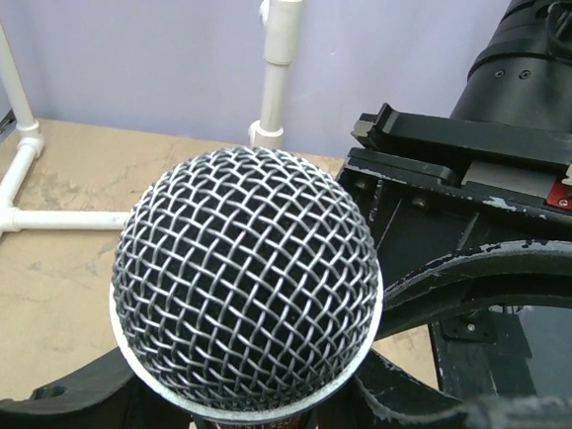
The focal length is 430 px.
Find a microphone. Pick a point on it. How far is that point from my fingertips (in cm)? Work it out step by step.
Where the fingertips would meet: at (257, 310), depth ≈ 14.8 cm
Microphone: at (246, 279), depth ≈ 6.5 cm
Ahead = object depth - fingertip depth = 6.5 - 14.8 = -8.3 cm
Right of the fingertips ≈ 0.3 cm
Down from the fingertips ≈ -1.8 cm
Distance = √(ahead² + right² + down²) = √((-8.3)² + 0.3² + (-1.8)²) = 8.5 cm
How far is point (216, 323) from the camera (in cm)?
6.5
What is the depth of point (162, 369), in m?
0.07
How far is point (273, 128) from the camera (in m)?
0.51
